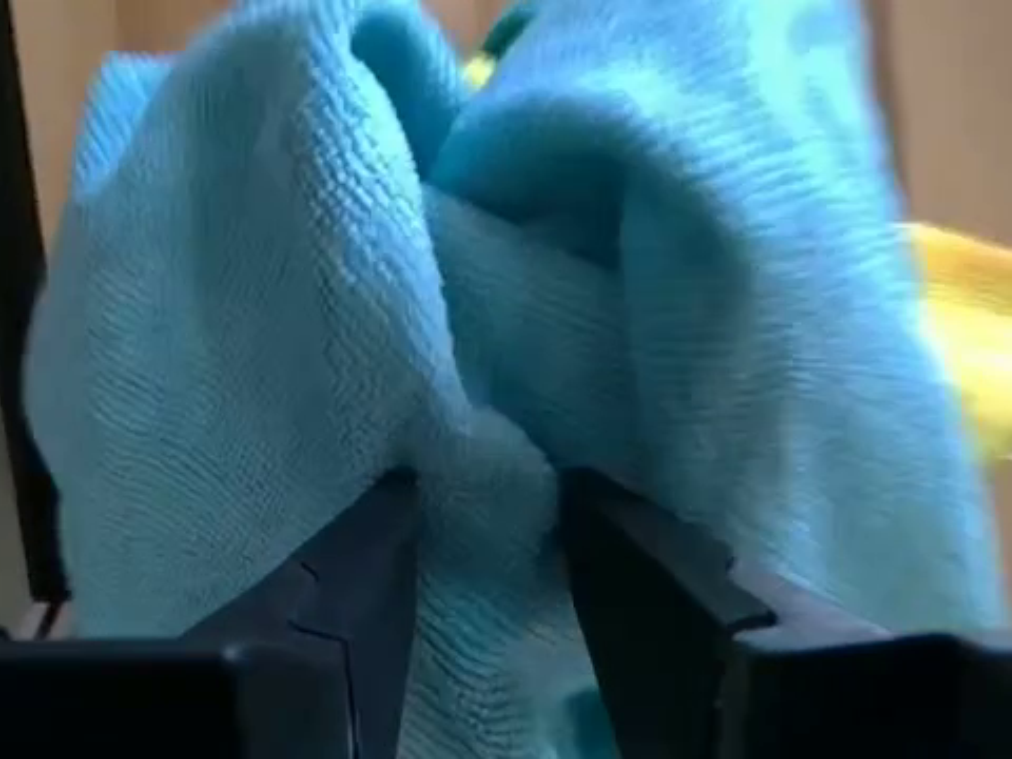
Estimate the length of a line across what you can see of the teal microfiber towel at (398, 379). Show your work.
Physical size ≈ 14.5 cm
Opposite edges: (28, 379), (943, 379)
Apparent size = 943 - 28 = 915 px
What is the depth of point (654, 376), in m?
0.09
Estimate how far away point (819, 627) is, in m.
0.06
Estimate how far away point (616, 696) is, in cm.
8.3
